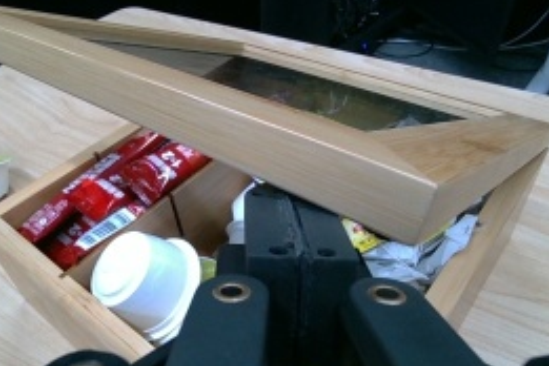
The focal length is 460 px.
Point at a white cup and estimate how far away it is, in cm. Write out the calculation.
Position in the image: (146, 276)
Opposite edges: (120, 314), (176, 240)
Size in the image = sqrt((176 - 120)**2 + (314 - 240)**2) = 93 px
Real size ~ 4.3 cm
Distance = focal length * real size / size in the image = 460 * 4.3 / 93 = 21.3 cm
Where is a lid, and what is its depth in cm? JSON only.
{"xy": [402, 177], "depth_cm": 8.3}
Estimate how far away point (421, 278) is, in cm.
20.7
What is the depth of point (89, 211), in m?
0.243
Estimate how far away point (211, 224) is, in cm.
28.8
